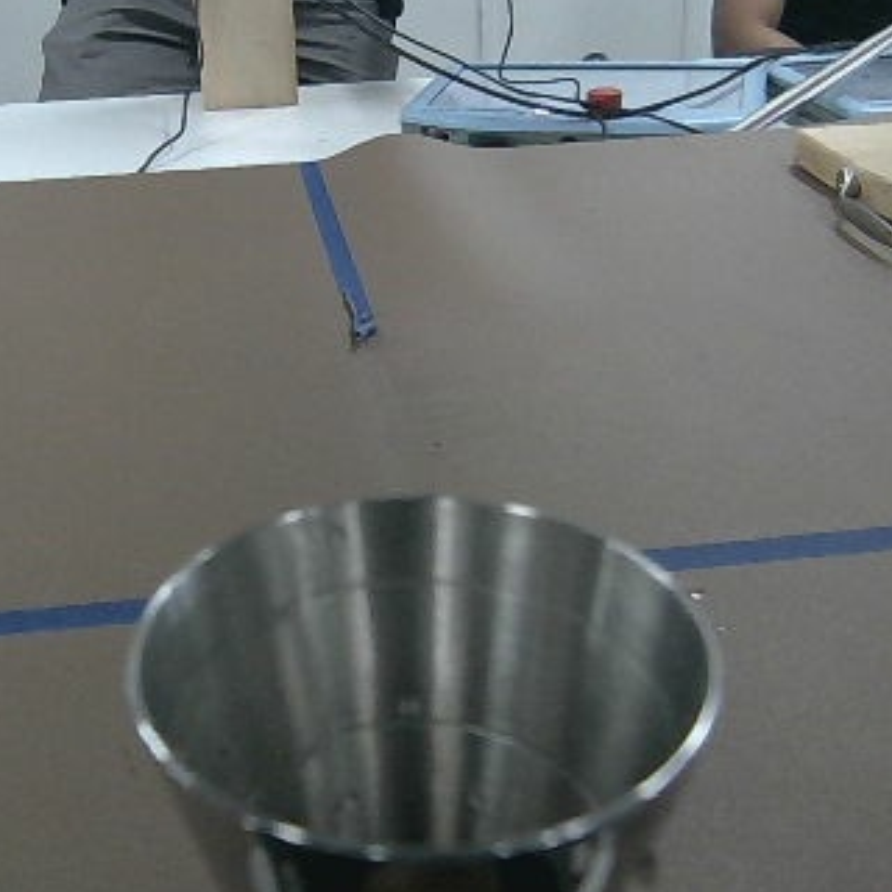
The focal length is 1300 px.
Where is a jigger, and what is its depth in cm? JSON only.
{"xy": [425, 712], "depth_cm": 14.2}
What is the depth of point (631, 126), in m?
1.029
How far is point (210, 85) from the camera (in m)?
1.266
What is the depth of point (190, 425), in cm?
41.1
